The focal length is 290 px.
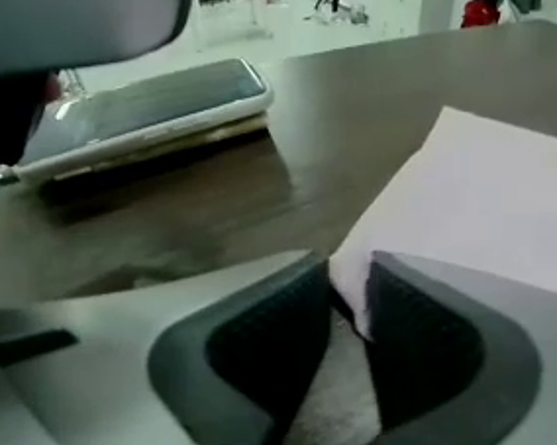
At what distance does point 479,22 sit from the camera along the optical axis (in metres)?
1.367

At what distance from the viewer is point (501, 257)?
0.384 ft

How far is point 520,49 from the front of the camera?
9.17 inches

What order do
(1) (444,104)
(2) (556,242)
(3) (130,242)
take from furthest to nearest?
(1) (444,104), (3) (130,242), (2) (556,242)

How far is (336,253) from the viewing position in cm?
14.4

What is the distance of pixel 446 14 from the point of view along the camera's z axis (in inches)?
76.42

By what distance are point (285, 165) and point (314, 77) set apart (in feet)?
0.395

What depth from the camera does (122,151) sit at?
174mm

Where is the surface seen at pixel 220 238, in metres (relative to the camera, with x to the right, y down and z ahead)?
(-0.028, 0.008, 0.152)

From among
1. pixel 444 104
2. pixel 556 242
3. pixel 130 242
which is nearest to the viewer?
pixel 556 242

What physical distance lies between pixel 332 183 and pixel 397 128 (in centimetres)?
6.8

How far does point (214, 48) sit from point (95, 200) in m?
3.827

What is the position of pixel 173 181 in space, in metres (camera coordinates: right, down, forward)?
(-0.063, -0.022, 0.181)

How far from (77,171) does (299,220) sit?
144mm

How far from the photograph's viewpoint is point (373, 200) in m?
0.150

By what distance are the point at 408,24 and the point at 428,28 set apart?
7.66 inches

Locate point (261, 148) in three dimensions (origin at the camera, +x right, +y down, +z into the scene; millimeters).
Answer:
(-12, -47, 190)

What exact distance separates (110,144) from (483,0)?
242.9 centimetres

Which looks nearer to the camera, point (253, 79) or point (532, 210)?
point (532, 210)

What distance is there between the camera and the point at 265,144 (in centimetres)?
19.2

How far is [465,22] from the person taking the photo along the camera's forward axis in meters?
1.434

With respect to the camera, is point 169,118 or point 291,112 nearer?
point 169,118

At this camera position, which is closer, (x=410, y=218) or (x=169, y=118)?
(x=410, y=218)
